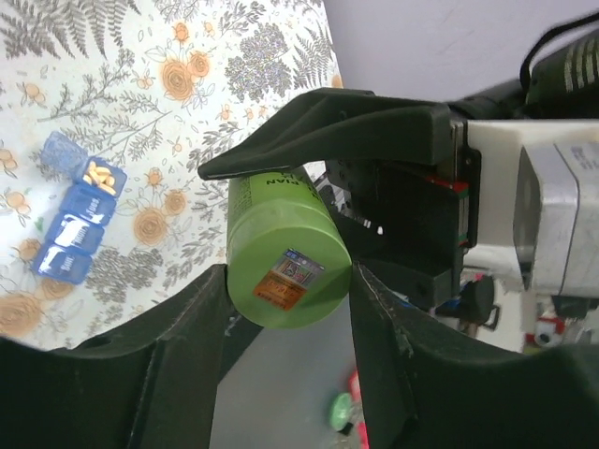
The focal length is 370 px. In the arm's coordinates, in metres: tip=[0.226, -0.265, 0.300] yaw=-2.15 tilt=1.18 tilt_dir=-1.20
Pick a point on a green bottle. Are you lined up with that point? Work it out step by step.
Green bottle: at (287, 256)
Going straight down, the gripper lands at: (27, 243)
Error right in the image ≈ -0.011 m, ignoring height (the point only appears right of the landing spot because of the viewpoint)
Error up in the image ≈ 0.008 m, ignoring height (the point only appears below the landing spot because of the viewpoint)
Image right, in the arm's axes = (cos(yaw), sin(yaw)) = (cos(-2.15), sin(-2.15)) = (-0.547, -0.837)
Image up, in the arm's axes = (-sin(yaw), cos(yaw)) = (0.837, -0.547)
Move = error right × image right + error up × image up = -0.011 × (-0.547, -0.837) + 0.008 × (0.837, -0.547) = (0.013, 0.005) m
Goal = tip + move = (0.226, -0.265) + (0.013, 0.005) = (0.239, -0.260) m
Length of the move = √(0.013² + 0.005²) = 0.014 m
Lined up (within 0.02 m)? 0.014 < 0.02, so yes
